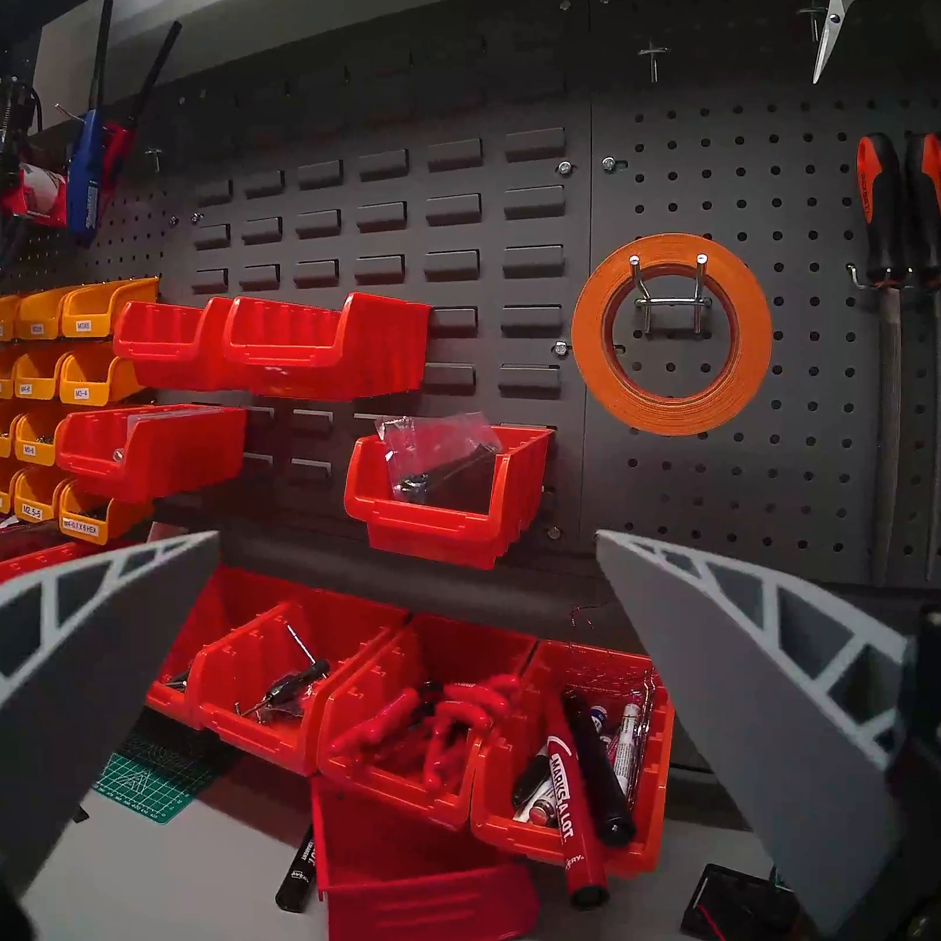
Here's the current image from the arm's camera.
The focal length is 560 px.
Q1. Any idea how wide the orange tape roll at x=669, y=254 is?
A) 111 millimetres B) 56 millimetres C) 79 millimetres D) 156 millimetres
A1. A) 111 millimetres

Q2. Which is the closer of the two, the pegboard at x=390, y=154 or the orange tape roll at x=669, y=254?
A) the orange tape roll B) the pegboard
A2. A) the orange tape roll

